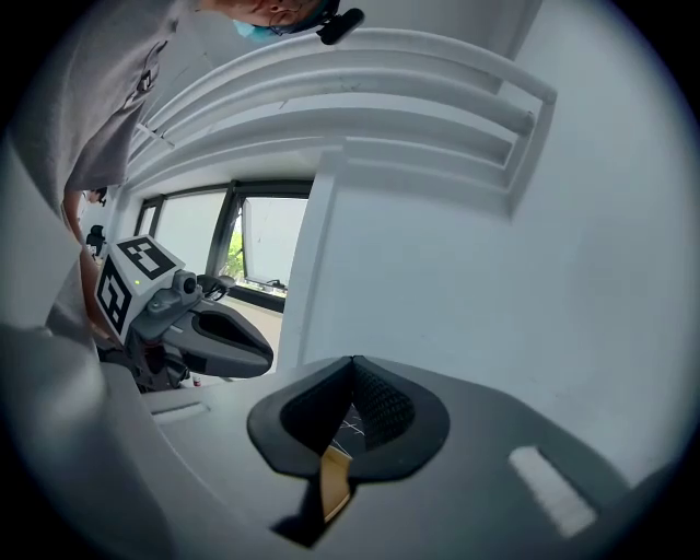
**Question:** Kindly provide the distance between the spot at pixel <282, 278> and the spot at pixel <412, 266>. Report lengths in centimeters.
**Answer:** Somewhere around 101.0cm.

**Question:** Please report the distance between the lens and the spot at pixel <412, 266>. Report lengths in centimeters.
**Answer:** 70.3cm.

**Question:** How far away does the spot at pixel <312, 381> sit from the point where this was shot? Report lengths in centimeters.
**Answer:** The spot at pixel <312, 381> sits about 7.5cm away.

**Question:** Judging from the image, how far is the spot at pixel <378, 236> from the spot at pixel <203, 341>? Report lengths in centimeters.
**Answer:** They're about 70.4cm apart.

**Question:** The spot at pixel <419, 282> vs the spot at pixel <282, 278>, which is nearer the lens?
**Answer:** The spot at pixel <419, 282> is nearer.

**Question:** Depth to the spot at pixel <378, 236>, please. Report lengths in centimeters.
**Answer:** The camera is 72.6cm from the spot at pixel <378, 236>.

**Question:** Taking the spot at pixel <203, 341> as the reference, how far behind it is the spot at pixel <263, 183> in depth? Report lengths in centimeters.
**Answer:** Looks like 94.4cm.

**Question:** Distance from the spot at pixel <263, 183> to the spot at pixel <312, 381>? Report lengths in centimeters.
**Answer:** That's roughly 141.0cm.

